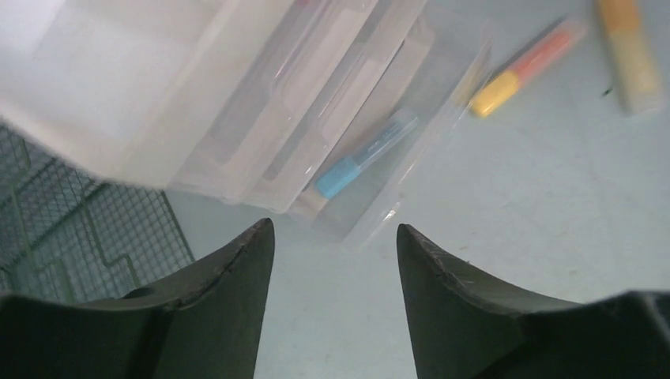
fingers to the blue marker at pixel (x=352, y=165) how far
Report lengths in centimetres. Return JSON.
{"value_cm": 19.0}

Along the line the hand is pointing, how far ahead of the fingertips does the orange marker at pixel (x=564, y=35) lie? Report lengths in centimetres. Return JSON.
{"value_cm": 22.2}

am i left of the orange marker at pixel (x=564, y=35)
Return JSON.
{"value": true}

